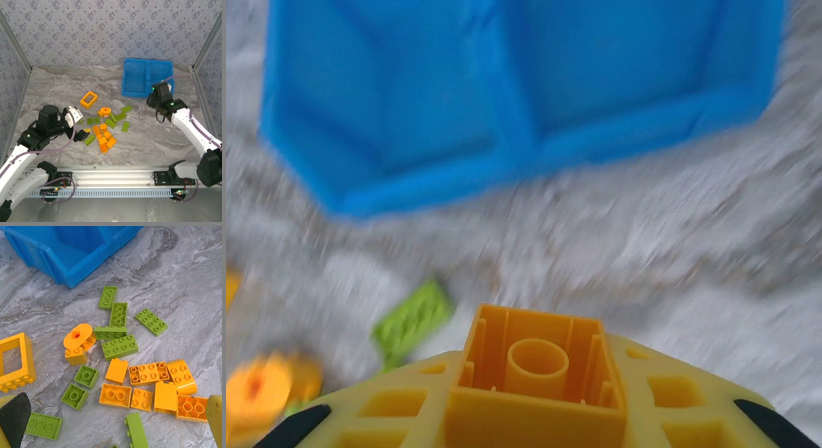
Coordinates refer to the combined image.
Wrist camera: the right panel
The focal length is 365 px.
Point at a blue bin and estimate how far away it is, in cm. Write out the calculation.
Location: (533, 154)
Opposite edges: (261, 109), (764, 109)
Apparent size = 764 - 261 = 503 px
True size ≈ 31.9 cm
Distance from the camera = focal length × true size / apparent size = 365 × 31.9 / 503 = 23.1 cm
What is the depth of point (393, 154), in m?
0.331
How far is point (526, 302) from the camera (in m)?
0.271
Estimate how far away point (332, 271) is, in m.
0.321
